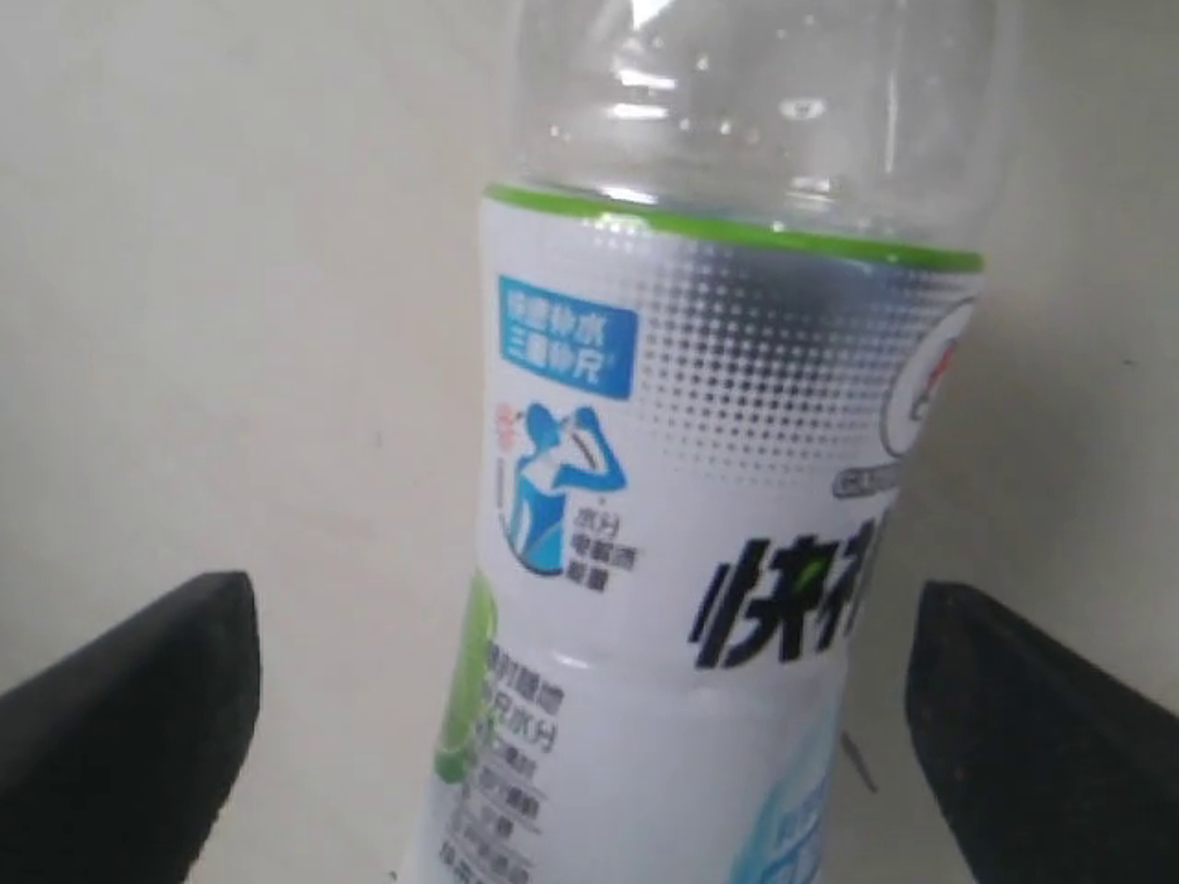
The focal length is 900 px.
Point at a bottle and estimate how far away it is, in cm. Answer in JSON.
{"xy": [734, 216], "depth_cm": 10.1}
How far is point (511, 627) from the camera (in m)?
0.123
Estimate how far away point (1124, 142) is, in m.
0.150
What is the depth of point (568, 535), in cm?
11.4
